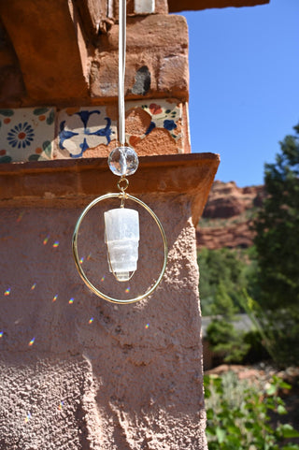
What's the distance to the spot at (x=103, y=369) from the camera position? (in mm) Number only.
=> 554
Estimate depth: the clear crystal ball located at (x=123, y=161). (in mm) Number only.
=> 483
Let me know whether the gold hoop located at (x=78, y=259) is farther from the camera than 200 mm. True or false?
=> True.
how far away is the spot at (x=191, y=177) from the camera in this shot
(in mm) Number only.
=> 577
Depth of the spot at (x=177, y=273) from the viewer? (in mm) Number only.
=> 578
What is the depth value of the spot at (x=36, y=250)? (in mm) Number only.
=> 595
